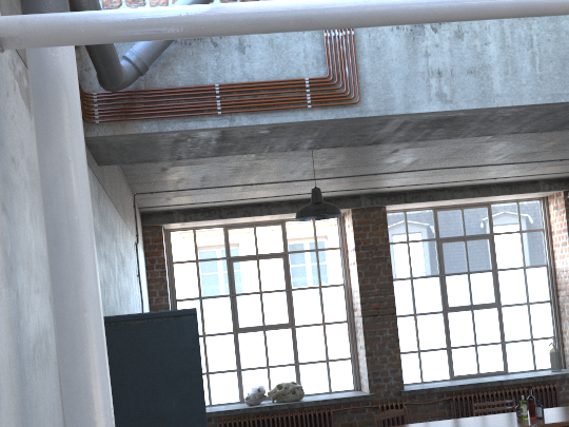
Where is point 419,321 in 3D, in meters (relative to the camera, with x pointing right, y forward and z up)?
(2.22, 15.22, -1.76)

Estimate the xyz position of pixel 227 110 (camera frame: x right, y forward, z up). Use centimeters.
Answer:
(-36, 598, 65)

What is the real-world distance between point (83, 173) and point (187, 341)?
248cm

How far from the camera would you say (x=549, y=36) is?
626cm

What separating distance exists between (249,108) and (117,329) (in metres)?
1.69

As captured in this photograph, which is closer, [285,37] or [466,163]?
[285,37]

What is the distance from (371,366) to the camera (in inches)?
562

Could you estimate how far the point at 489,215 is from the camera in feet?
50.9

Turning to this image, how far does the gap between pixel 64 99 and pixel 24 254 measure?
653 millimetres

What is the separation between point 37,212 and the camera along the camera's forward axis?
12.1 ft

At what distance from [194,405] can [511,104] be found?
2.85 metres

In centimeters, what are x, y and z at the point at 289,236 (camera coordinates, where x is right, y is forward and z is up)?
(8, 1515, -38)

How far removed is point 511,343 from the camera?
50.3 feet

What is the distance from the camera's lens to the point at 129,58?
18.7 ft

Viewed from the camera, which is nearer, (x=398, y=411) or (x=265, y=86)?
(x=265, y=86)

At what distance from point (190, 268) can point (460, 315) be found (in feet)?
14.8

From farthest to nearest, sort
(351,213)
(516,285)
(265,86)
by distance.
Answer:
(516,285)
(351,213)
(265,86)

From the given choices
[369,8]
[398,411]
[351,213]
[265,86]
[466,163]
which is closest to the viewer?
[369,8]

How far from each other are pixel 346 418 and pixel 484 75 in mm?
8917

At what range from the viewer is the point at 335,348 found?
15.0 m

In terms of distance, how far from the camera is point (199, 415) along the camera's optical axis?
17.2ft

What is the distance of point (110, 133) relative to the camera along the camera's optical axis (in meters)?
5.89

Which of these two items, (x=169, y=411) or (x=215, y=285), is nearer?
(x=169, y=411)
